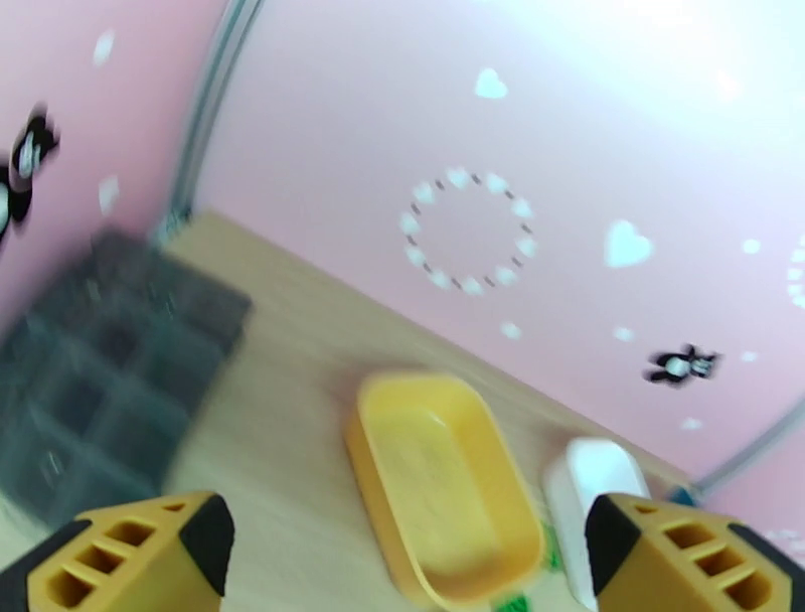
From the viewpoint of this photo, the dark grey organizer tray at 101,383 is 10.4 inches away.
The dark grey organizer tray at 101,383 lies to the gripper's left.
